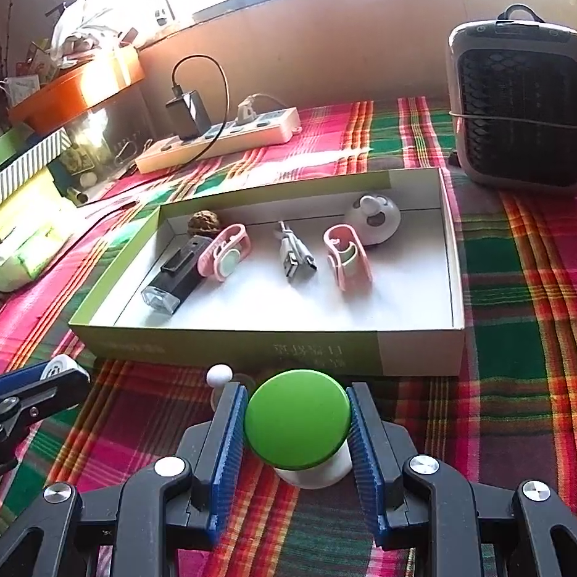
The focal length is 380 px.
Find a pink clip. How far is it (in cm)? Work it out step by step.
Pixel: (231, 247)
Endpoints: (203, 276), (246, 230)
Size in pixels = sqrt((246 - 203)^2 + (276 - 230)^2) = 63 px
Real size ≈ 4.6 cm
Depth = focal length * real size / size in pixels = 380 * 4.6 / 63 = 27.7 cm
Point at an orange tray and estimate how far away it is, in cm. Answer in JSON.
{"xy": [76, 91], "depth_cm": 48.5}
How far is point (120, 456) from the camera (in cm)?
18.6
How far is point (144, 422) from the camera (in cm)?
20.0
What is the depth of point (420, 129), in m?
0.388
